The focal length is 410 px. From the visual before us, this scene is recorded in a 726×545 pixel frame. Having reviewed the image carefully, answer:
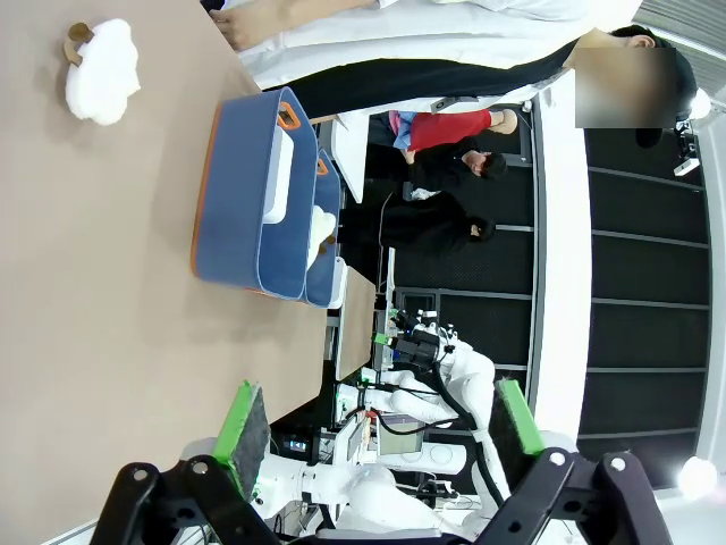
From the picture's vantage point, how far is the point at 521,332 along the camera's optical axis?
415.8 centimetres

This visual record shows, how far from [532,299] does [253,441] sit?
4.436m

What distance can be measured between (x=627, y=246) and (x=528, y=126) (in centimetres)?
179.2

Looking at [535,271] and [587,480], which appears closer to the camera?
[587,480]

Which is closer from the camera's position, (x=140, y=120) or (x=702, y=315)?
(x=140, y=120)

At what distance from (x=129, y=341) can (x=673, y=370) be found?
5.215 m

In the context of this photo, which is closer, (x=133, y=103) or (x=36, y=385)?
(x=36, y=385)

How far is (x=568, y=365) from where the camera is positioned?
3906 mm

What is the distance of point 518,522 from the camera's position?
71 mm

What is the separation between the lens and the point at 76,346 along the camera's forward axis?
0.958ft

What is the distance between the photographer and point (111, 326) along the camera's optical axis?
341 millimetres

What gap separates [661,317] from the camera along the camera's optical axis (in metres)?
3.810

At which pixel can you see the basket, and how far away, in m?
(233,193), 0.479 m

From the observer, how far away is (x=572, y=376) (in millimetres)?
3889

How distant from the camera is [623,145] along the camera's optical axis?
401.7 cm

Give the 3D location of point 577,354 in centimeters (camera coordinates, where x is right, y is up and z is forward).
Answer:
(228.0, -80.4, 389.8)

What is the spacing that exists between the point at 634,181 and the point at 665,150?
0.722 metres

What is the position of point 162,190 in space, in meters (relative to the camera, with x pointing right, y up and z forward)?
(-0.222, 0.098, 0.413)
